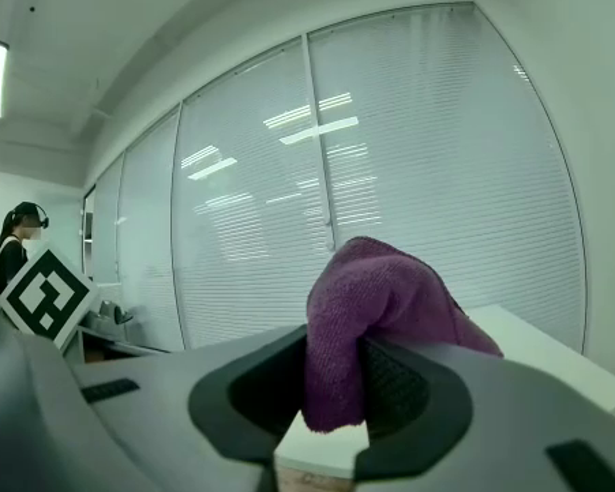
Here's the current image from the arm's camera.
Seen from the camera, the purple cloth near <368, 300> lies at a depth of 98 millimeters.
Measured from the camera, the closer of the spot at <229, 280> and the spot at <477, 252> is the spot at <477, 252>.
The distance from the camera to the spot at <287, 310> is 946 millimeters.
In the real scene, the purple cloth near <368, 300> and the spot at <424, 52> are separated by 1231 millimeters, point to point.
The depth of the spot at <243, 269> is 1042 millimeters.
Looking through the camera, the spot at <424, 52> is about 641 millimeters away.
